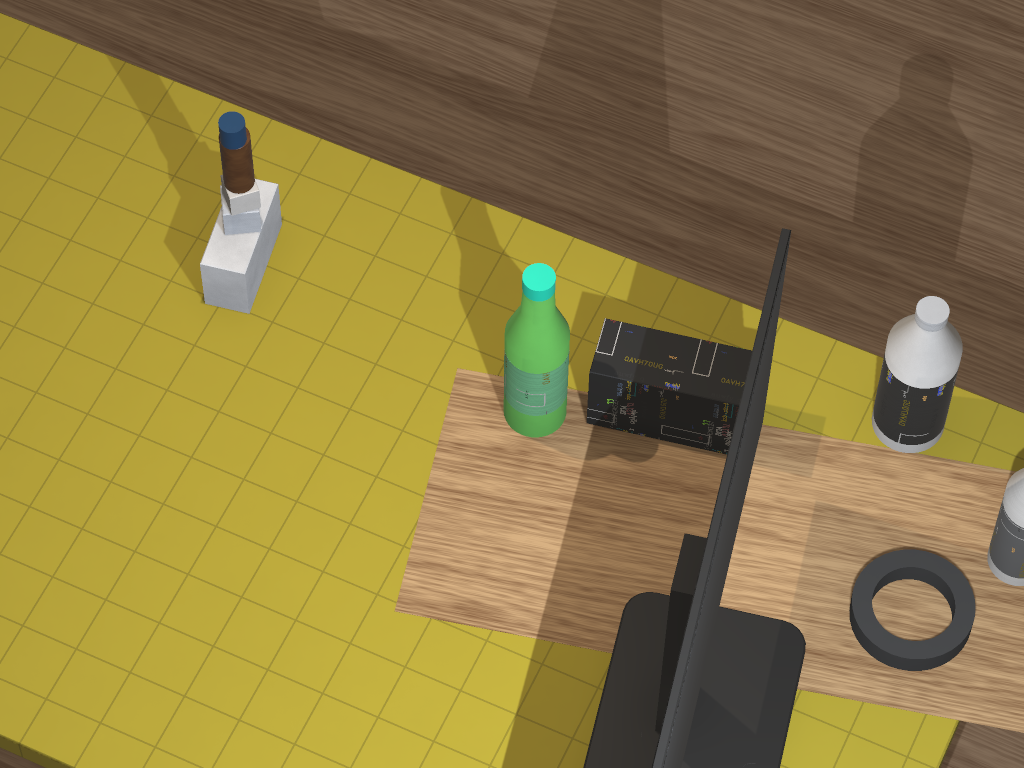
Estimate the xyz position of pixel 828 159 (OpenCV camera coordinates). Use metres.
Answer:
(0.404, -0.287, 4.134)

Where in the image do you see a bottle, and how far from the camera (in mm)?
[917,378], 2945 mm

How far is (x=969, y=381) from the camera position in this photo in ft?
13.000

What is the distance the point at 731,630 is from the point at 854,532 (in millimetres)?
161

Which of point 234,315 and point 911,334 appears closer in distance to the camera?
point 911,334

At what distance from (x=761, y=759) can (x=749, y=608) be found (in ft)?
0.514

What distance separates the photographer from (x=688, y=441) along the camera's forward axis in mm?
3052

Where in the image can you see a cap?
[232,130]

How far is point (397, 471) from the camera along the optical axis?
3.043m

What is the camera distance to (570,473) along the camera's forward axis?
119.81 inches

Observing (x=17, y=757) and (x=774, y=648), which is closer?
(x=774, y=648)

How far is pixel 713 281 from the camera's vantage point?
4.035 m

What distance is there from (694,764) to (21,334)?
0.781m

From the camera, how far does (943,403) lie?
2.997 m

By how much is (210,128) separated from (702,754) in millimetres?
837

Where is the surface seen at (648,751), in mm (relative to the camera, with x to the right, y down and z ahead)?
(122, 328, 2884)

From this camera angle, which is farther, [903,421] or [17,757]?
[17,757]

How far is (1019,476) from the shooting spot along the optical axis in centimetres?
288.0

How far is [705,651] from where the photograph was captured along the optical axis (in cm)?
274.9
